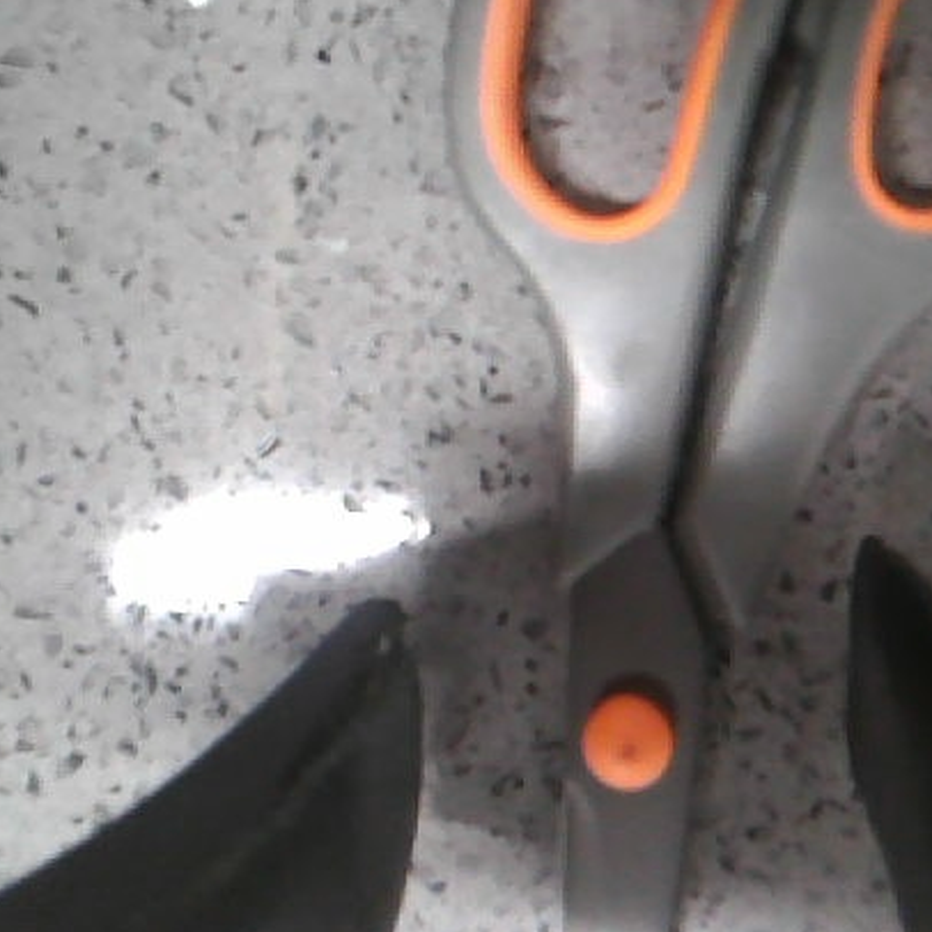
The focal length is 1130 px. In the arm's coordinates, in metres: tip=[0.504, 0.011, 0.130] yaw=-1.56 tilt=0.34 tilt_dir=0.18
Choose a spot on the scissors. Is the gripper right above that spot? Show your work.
Scissors: pixel (703, 409)
Spot straight below the gripper: (649, 656)
Error right in the picture ~ 0.006 m
Error up in the picture ~ 0.027 m
Picture right, in the arm's axes = (cos(yaw), sin(yaw)) = (cos(-1.56), sin(-1.56)) = (0.011, -1.000)
Picture up, in the arm's axes = (-sin(yaw), cos(yaw)) = (1.000, 0.011)
Move = error right * picture right + error up * picture up = 0.006 * (0.011, -1.000) + 0.027 * (1.000, 0.011) = (0.027, -0.006) m
Goal = tip + move = (0.504, 0.011) + (0.027, -0.006) = (0.531, 0.005) m
Distance to move = sqrt(0.027**2 + (-0.006)**2) = 0.028 m
Lined up (within 0.02 m)? 0.028 >= 0.02, so no
